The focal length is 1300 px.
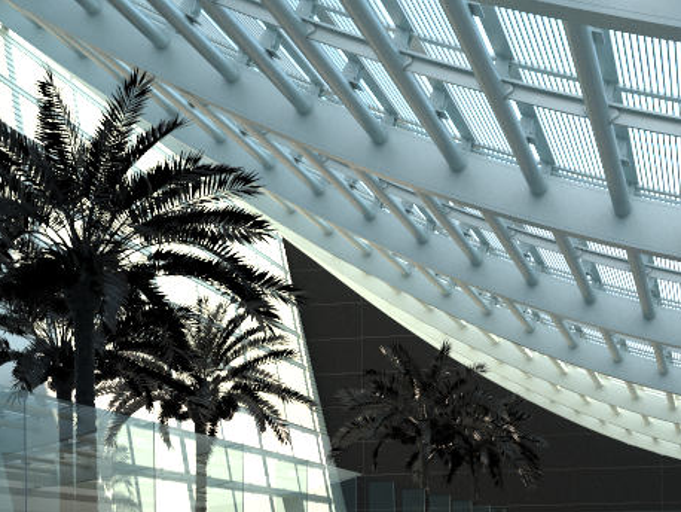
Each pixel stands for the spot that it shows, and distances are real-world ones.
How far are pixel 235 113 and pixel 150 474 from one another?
13.9 ft

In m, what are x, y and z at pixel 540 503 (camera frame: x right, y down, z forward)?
(6.86, 8.43, 44.02)

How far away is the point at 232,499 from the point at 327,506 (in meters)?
4.34

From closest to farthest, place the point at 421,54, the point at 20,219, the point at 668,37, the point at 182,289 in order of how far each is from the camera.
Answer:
the point at 668,37 < the point at 421,54 < the point at 20,219 < the point at 182,289

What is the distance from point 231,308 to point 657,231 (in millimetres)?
27397

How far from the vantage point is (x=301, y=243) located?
34.9 metres

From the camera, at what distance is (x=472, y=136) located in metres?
14.7

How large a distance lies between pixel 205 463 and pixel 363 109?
5.10m

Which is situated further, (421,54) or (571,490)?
(571,490)

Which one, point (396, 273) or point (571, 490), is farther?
point (571, 490)

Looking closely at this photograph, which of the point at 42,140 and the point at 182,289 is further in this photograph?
the point at 182,289

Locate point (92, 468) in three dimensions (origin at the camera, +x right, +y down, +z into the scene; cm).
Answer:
(-256, 218, 1361)

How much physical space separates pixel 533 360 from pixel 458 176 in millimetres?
18332

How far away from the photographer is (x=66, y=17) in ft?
54.3

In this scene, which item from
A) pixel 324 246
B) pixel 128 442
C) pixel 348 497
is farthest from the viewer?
pixel 324 246

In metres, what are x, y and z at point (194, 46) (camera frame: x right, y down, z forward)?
(-1.52, -2.15, 14.84)

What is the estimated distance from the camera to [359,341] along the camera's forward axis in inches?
1856

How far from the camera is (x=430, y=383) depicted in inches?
1323

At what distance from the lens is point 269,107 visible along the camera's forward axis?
614 inches

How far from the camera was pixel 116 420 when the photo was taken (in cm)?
1425

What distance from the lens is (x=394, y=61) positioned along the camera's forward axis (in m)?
11.9

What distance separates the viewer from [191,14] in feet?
47.9

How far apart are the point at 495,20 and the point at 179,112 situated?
489 inches
